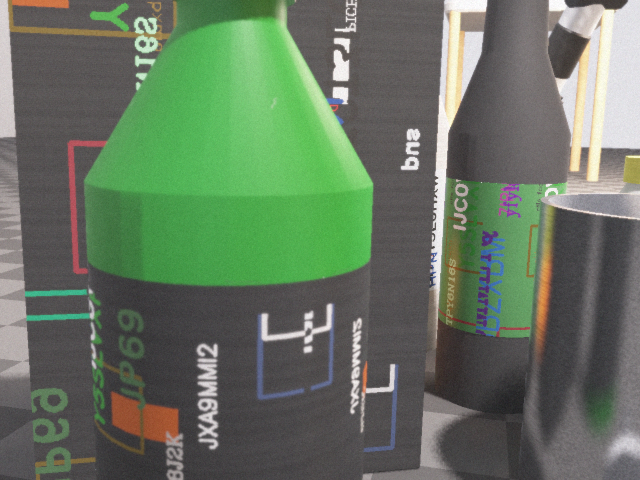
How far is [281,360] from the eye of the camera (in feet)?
0.46

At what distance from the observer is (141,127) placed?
0.464 feet

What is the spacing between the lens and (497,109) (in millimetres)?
312

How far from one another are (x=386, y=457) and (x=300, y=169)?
0.17 metres

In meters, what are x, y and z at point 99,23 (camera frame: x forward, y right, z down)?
(0.221, -0.073, -0.072)

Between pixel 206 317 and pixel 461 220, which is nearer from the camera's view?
pixel 206 317

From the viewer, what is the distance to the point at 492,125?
311mm

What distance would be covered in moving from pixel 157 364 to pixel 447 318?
0.744ft

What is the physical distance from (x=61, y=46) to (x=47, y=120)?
2.5cm

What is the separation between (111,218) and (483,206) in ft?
0.71

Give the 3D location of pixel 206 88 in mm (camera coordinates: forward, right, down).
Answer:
(140, -24, -32)

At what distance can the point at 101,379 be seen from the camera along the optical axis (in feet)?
0.50

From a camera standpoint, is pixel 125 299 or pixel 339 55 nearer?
pixel 125 299

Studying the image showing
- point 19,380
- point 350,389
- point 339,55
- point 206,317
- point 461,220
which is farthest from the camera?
point 19,380

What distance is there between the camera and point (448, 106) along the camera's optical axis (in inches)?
70.74

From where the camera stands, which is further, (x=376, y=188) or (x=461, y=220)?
(x=461, y=220)

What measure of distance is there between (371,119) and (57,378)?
0.15 meters

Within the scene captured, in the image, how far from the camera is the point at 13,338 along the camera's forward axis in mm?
427

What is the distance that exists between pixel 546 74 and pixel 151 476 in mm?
259

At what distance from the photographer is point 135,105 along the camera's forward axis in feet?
0.48

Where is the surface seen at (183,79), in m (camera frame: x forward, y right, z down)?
(0.142, -0.029, -0.034)

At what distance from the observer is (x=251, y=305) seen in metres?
0.14

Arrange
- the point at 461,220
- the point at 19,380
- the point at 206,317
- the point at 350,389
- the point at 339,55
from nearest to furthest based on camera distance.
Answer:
the point at 206,317
the point at 350,389
the point at 339,55
the point at 461,220
the point at 19,380
